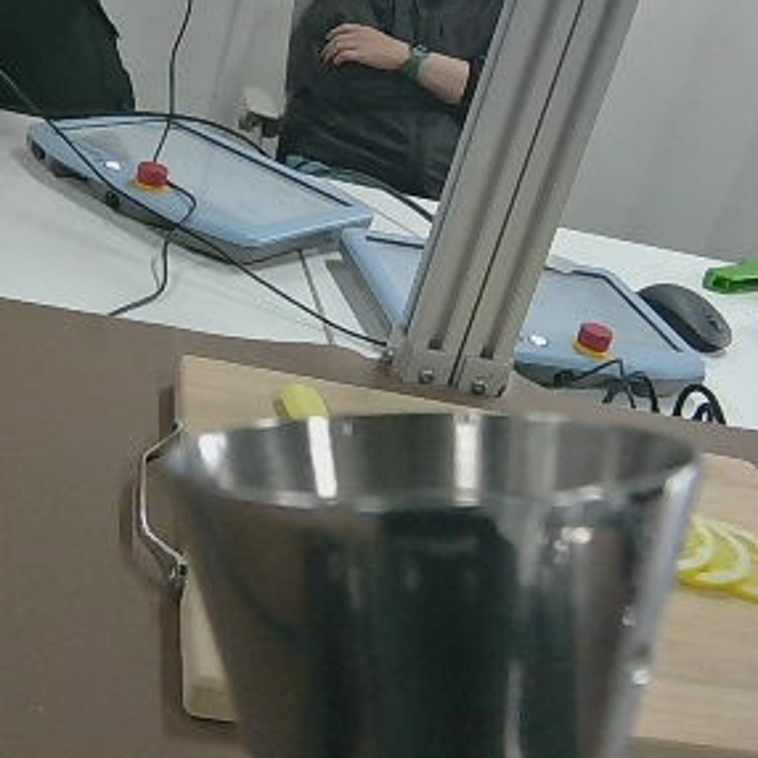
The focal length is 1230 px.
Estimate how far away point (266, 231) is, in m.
1.096
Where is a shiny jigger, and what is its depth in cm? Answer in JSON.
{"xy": [433, 589], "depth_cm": 18.5}
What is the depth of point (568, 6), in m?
0.629
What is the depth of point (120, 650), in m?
0.436
